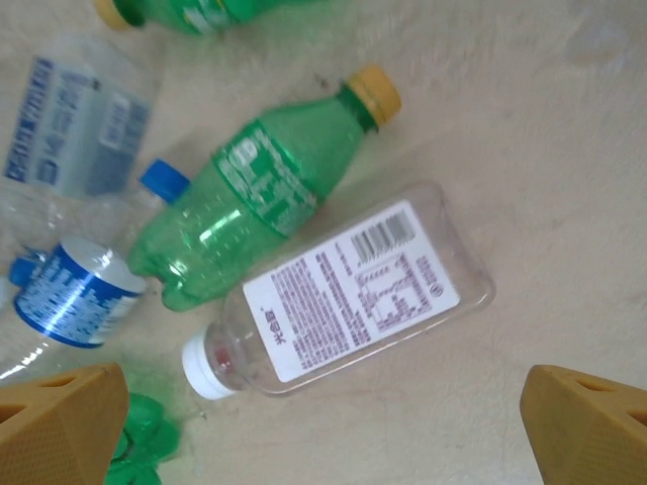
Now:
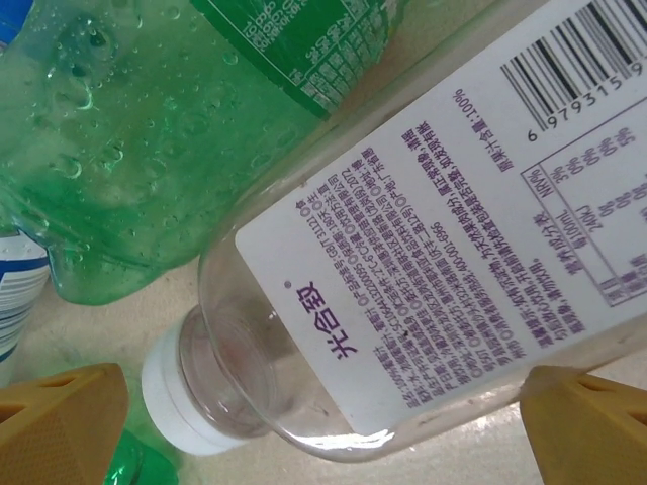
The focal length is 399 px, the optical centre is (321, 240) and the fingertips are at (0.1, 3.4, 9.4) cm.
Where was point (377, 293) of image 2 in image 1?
[297, 317]
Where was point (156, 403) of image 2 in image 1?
[191, 368]
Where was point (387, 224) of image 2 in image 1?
[305, 289]
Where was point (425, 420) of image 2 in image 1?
[309, 375]
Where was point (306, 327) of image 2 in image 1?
[266, 329]
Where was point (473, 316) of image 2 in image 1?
[333, 331]
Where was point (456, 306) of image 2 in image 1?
[327, 326]
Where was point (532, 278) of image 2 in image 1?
[355, 318]
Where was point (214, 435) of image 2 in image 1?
[219, 387]
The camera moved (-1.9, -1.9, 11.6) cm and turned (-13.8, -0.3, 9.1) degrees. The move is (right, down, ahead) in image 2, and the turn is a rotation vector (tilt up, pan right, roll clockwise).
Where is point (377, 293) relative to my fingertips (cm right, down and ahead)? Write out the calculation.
Match in image 1: (297, 317)
Lens distortion: small
Corrected for the turn = (297, 317) rotated by (13.8, 0.3, -9.1) degrees = (304, 223)
Shift in x = 304 - 377 = -73 px
Pixels from centre = 304 - 321 = -17 px
Depth = (focal length * move right - pixels from centre * move ahead) / shift = (399 * (-1.9) - (-17) * 11.6) / (-73) = (-758.1 - (-197.2)) / (-73) = -560.9 / (-73) = 7.7 cm
Right of the camera = (x - centre x) * depth / focal length = (377 - 321) * 7.7 / 399 = 1.1 cm
Down from the camera = (y - centre y) * depth / focal length = (293 - 240) * 7.7 / 399 = 1.0 cm
Offset = (right, down, depth) - fingertips = (1.1, 1.0, 7.7) - (0.1, 3.4, 9.4) = (1.0, -2.4, -1.7) cm
Between the fingers? no
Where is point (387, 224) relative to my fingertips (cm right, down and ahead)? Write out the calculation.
Match in image 1: (305, 289)
Lens distortion: small
Corrected for the turn = (305, 289) rotated by (13.8, 0.3, -9.1) degrees = (307, 195)
Shift in x = 307 - 387 = -80 px
Pixels from centre = 307 - 321 = -14 px
Depth = (focal length * move right - pixels from centre * move ahead) / shift = (399 * (-1.9) - (-14) * 11.6) / (-80) = (-758.1 - (-162.4)) / (-80) = -595.7 / (-80) = 7.4 cm
Right of the camera = (x - centre x) * depth / focal length = (387 - 321) * 7.4 / 399 = 1.2 cm
Down from the camera = (y - centre y) * depth / focal length = (224 - 240) * 7.4 / 399 = -0.3 cm
Offset = (right, down, depth) - fingertips = (1.2, -0.3, 7.4) - (0.1, 3.4, 9.4) = (1.1, -3.7, -2.0) cm
Between the fingers? no
